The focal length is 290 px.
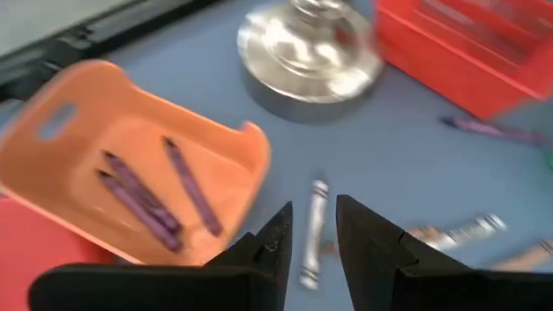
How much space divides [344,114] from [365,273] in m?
0.202

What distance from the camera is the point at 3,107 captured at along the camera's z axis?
0.255 meters

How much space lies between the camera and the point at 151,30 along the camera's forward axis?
0.966 feet

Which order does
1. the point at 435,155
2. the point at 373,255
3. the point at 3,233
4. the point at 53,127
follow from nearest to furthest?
the point at 373,255 → the point at 3,233 → the point at 53,127 → the point at 435,155

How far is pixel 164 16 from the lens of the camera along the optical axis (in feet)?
0.963

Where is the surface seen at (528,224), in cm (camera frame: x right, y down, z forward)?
(20.3, 5.5, 22.4)

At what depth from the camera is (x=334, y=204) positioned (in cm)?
22.6

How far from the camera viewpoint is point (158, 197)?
22.2 centimetres

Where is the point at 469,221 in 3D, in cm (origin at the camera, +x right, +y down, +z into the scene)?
(15.5, 5.3, 22.4)

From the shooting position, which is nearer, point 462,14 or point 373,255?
point 373,255

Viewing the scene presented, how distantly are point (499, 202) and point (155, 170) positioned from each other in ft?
0.931

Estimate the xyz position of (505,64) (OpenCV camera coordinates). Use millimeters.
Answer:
(237, -94, 290)

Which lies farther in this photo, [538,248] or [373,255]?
[538,248]

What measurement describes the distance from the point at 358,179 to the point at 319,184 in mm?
33

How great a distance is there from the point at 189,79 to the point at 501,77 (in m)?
0.261

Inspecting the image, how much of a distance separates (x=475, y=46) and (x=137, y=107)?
0.341m

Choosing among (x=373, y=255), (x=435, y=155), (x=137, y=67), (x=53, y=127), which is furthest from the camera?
(x=137, y=67)

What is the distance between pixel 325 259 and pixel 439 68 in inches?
7.43

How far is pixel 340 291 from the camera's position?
0.200 m

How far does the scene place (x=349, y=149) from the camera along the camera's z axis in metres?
0.247

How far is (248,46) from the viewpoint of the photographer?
0.811ft

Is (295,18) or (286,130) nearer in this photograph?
(295,18)

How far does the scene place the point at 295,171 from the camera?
237 mm
